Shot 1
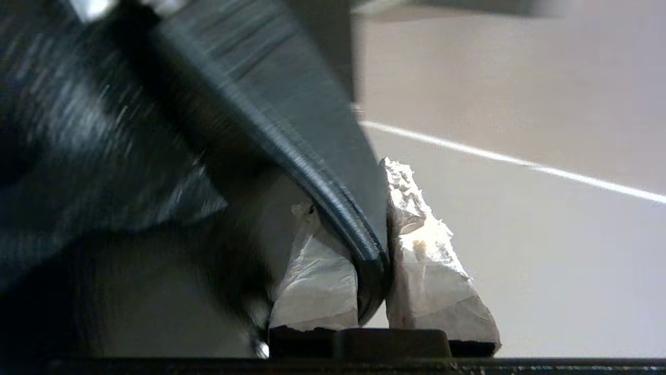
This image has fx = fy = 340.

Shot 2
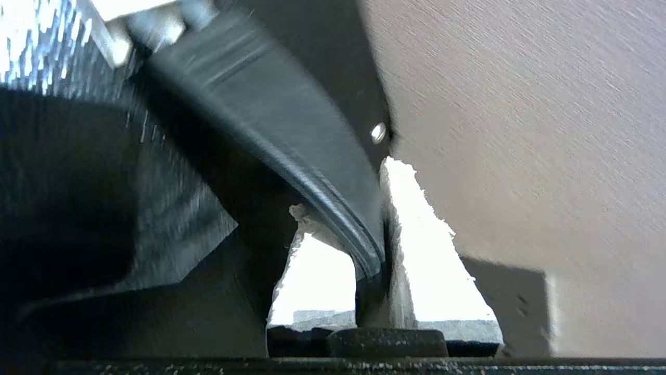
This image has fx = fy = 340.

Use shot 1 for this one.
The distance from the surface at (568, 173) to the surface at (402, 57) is 0.261 meters.
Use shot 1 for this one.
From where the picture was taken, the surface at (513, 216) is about 0.407 meters away.
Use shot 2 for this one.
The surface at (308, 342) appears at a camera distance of 0.070 meters.
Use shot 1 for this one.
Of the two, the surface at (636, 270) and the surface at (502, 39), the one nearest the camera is the surface at (502, 39).
